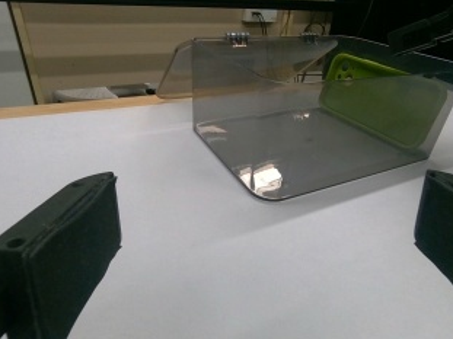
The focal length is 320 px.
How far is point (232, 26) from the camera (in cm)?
148.6
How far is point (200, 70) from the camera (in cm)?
30.5
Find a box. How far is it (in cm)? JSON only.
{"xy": [319, 109], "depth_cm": 22.5}
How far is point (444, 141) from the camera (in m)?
0.39
